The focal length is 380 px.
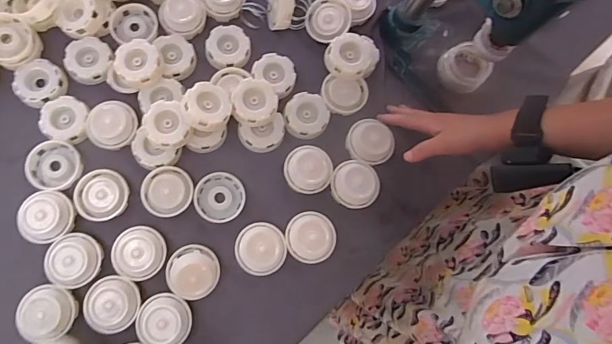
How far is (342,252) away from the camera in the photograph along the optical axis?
53.8cm

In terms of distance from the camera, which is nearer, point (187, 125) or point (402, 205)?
point (187, 125)

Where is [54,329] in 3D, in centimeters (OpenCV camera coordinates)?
(-30.4, 19.1, 43.3)

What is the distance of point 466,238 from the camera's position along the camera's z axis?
0.596 m

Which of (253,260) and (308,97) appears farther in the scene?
(308,97)

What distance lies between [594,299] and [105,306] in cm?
46.7

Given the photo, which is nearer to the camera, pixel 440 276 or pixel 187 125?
pixel 187 125

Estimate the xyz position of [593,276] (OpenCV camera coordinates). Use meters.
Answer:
(0.166, 0.061, 0.246)

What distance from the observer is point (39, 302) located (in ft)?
1.432

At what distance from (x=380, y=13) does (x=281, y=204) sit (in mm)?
331

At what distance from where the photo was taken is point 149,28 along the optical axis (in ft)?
1.804

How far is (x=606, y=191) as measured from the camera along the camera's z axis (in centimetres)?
28.3

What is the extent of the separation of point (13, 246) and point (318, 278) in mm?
420

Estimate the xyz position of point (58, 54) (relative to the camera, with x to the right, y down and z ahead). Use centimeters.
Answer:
(-37.4, -17.8, 53.2)

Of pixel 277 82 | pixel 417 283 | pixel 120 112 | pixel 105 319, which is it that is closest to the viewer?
pixel 105 319

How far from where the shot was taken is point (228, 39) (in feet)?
1.824

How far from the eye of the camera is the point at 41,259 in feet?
1.563

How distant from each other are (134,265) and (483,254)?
17.74 inches

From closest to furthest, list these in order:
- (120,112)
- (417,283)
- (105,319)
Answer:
(105,319) < (120,112) < (417,283)

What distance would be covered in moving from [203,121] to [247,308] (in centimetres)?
25.5

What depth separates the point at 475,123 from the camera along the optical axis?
0.475 meters

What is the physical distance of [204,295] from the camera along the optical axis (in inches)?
18.93

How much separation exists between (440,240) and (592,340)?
441mm
